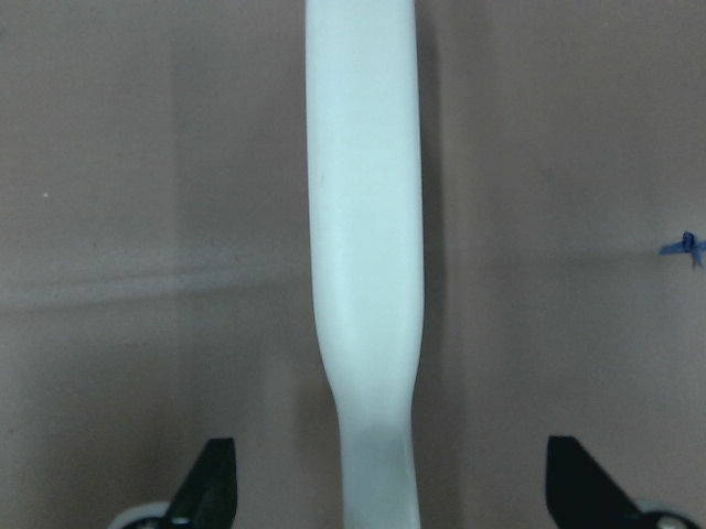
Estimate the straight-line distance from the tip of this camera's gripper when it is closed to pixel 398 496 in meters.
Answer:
0.023

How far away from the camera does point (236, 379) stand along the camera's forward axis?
8.74 inches

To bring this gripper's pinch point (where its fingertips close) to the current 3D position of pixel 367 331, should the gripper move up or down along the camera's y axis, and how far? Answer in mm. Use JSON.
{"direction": "up", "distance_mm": 36}

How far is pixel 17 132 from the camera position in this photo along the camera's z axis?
22.2cm

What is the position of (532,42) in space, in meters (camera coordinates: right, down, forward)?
(0.082, -0.105, 0.239)

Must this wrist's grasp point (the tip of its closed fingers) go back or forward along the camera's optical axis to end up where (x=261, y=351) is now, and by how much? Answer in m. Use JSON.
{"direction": "forward", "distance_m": 0.063}

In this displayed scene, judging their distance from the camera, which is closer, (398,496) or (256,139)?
(398,496)

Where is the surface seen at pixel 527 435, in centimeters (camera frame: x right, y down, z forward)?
(7.7, 7.6, 22.9)

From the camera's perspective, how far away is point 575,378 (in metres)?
0.232

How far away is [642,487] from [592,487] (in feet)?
0.478

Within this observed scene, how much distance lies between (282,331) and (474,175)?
0.365 feet

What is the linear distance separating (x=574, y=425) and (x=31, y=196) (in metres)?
0.260

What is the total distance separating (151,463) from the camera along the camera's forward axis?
21.8 cm

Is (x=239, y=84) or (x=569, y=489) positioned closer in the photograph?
(x=569, y=489)

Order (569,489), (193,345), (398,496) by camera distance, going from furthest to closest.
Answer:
(193,345) → (398,496) → (569,489)

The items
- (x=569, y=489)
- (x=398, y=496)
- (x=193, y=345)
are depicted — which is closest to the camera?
(x=569, y=489)

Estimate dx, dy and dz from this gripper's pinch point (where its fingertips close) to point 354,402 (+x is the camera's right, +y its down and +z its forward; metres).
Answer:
(-0.013, -0.012, 0.010)

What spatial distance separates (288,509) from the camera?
0.221 metres

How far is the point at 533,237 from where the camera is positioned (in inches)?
9.20

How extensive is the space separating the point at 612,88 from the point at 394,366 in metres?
0.174

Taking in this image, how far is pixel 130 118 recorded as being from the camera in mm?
225

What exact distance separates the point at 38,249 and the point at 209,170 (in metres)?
0.080

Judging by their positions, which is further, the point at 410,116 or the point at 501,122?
the point at 501,122

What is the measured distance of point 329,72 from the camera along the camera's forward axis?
0.171 metres

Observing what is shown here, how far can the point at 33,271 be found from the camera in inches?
8.63

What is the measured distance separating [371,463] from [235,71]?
0.174m

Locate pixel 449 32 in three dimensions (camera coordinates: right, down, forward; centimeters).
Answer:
(4.3, -10.8, 23.6)
